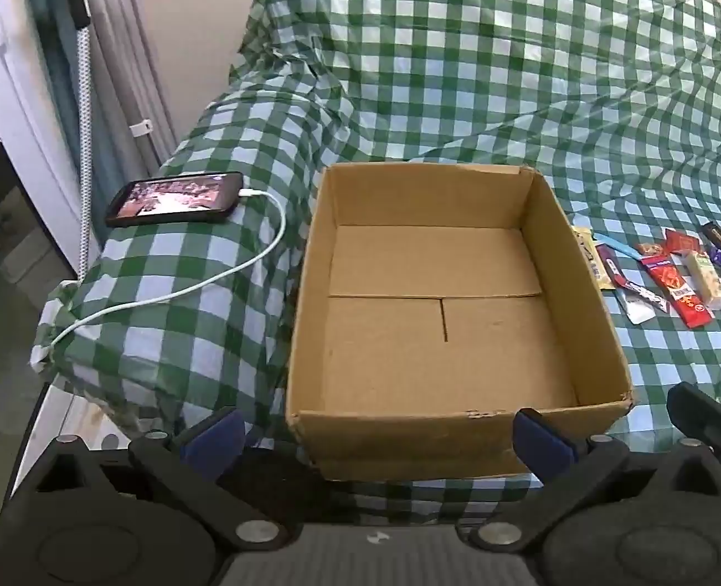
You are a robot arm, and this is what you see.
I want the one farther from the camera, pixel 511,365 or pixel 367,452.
pixel 511,365
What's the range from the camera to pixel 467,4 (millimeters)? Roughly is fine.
597 millimeters
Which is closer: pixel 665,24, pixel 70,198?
pixel 665,24
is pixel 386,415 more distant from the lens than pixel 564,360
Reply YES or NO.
NO
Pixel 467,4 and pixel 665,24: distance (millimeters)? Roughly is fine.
423 millimeters
